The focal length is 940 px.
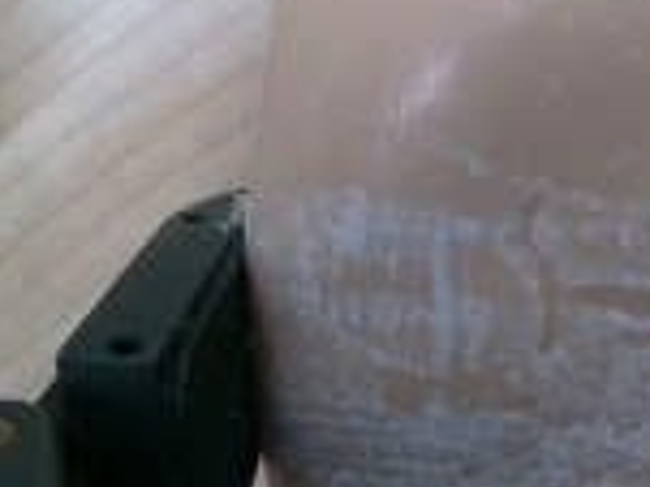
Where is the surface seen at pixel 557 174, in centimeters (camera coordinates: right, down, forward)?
(1.8, -0.5, 6.9)

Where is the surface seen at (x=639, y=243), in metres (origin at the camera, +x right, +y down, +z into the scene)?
(0.024, 0.000, 0.070)

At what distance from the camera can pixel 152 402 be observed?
0.228 feet

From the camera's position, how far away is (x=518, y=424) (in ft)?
0.246

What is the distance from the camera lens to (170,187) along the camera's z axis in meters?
0.124

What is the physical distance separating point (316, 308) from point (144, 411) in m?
0.016

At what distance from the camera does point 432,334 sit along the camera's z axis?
74 millimetres

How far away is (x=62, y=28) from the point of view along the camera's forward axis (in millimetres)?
120

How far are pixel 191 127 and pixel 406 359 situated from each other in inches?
2.22

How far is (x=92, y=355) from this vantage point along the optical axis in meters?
0.070

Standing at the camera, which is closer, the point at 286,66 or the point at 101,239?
the point at 286,66

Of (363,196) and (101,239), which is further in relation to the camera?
(101,239)

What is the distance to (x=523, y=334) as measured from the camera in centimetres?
7.3

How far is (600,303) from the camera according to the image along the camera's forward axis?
7.1 centimetres

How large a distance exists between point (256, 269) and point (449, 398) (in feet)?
0.066

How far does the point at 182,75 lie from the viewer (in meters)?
0.120

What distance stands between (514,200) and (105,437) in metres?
0.035

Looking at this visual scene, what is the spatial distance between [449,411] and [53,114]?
7.1 cm

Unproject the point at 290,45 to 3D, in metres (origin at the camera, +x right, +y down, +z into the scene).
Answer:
(-0.003, -0.016, 0.077)
